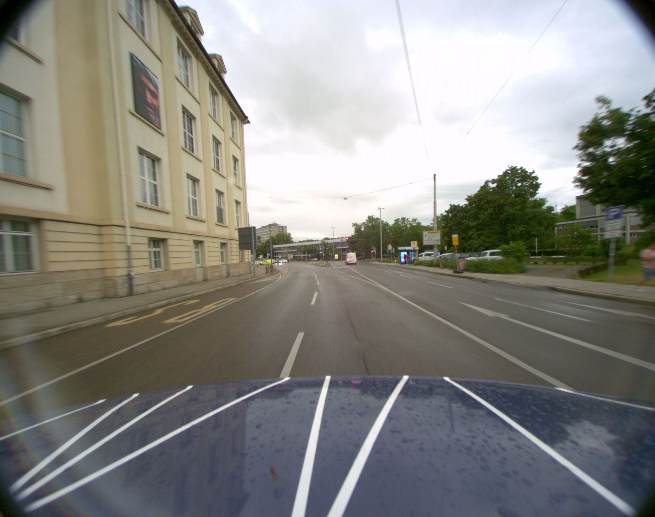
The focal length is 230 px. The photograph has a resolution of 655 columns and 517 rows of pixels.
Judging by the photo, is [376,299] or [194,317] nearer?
[194,317]

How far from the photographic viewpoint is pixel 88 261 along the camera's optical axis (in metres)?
9.89

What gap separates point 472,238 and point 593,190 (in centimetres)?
3982

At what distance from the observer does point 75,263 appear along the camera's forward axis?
30.9ft

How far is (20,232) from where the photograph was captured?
321 inches

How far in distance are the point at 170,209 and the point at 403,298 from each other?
14.7 m

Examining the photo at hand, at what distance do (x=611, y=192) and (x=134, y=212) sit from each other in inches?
1133

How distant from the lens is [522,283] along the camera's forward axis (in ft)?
37.7

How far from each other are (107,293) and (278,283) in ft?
29.8

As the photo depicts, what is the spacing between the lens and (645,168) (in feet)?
46.9

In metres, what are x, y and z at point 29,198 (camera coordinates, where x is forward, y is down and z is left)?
(8.15, -2.21, 10.60)

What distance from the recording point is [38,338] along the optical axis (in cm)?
549

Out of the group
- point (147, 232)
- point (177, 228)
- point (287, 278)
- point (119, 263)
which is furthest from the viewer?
point (287, 278)

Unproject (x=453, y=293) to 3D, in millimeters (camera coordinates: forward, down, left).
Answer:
(10034, 1416, -5423)

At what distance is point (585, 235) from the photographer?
3632cm

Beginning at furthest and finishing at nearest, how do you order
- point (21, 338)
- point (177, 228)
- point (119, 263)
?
1. point (177, 228)
2. point (119, 263)
3. point (21, 338)

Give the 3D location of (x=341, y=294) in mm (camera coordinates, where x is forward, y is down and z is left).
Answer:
(10323, 1521, -572)

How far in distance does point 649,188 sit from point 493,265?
11.4m

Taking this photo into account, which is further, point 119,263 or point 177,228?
point 177,228

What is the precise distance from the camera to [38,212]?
8.38 m

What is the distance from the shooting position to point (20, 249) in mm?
8053

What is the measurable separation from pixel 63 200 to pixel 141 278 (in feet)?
14.2

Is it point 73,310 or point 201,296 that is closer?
point 73,310
